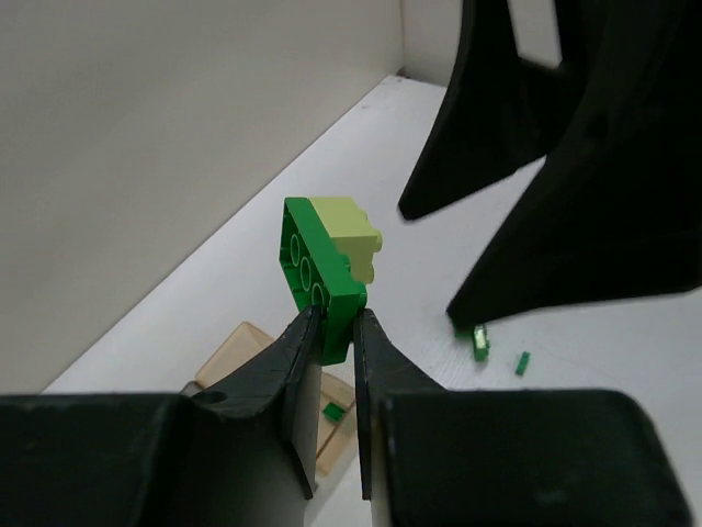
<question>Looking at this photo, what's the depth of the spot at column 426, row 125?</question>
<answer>~731 mm</answer>
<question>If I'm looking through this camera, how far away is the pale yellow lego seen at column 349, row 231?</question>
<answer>~161 mm</answer>
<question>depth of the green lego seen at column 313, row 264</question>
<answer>~148 mm</answer>
